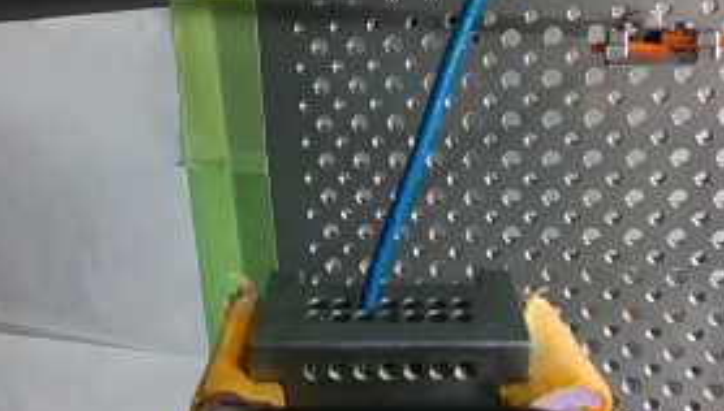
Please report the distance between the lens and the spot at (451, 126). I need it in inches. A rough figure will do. 16 in
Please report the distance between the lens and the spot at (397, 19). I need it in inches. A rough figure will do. 16 in
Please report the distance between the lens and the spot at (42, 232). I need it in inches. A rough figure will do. 20 in
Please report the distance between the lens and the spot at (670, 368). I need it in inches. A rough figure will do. 16 in
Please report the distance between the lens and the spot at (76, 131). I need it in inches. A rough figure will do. 19 in
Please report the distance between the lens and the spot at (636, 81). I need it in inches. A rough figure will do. 15 in
